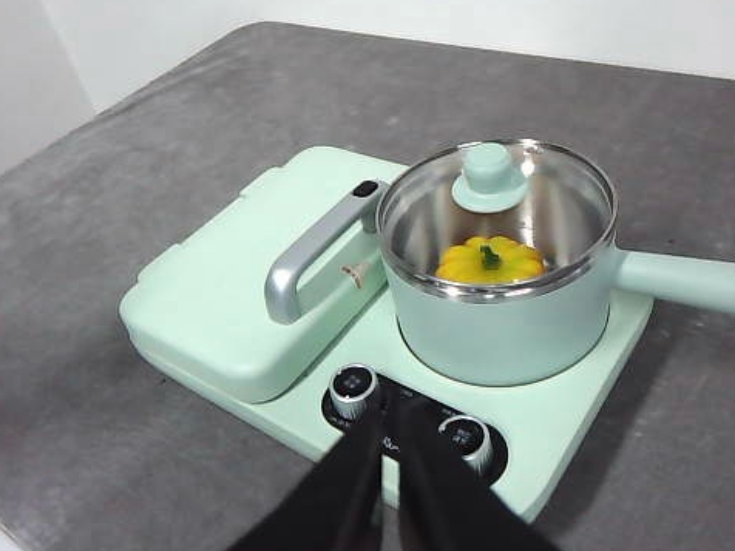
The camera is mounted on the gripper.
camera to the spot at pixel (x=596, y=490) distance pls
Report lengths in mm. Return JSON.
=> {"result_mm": 456}
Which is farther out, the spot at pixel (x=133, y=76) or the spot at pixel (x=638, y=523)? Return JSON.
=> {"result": "spot at pixel (x=133, y=76)"}
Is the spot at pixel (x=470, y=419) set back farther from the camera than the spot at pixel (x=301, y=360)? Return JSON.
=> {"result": false}
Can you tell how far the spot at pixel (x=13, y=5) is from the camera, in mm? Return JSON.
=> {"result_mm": 1478}
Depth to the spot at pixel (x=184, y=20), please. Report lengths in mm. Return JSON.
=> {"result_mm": 1298}
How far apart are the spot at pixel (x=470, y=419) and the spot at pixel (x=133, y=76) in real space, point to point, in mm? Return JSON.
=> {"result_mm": 1342}
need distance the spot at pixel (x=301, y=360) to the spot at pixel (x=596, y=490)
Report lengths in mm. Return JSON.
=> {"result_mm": 216}
